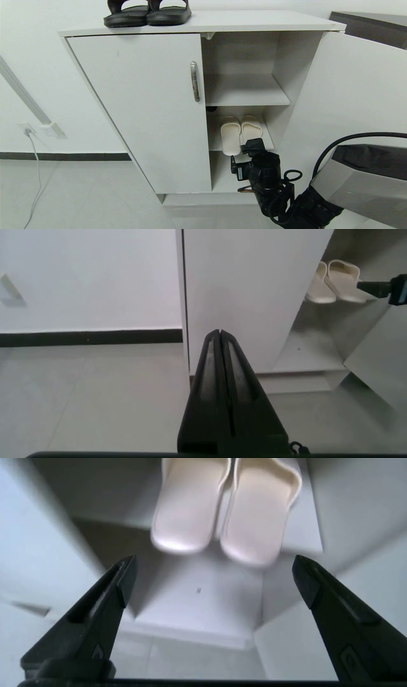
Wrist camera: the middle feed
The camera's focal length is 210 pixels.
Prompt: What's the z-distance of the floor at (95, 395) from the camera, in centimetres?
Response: about 64.4 centimetres

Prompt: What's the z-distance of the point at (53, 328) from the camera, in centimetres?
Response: about 70.9 centimetres

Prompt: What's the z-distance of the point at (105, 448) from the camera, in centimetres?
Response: about 53.7 centimetres

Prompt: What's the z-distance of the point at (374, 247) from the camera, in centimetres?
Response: about 48.4 centimetres

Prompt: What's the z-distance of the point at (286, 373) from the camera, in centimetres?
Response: about 67.7 centimetres

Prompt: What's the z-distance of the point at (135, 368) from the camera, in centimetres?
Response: about 70.3 centimetres

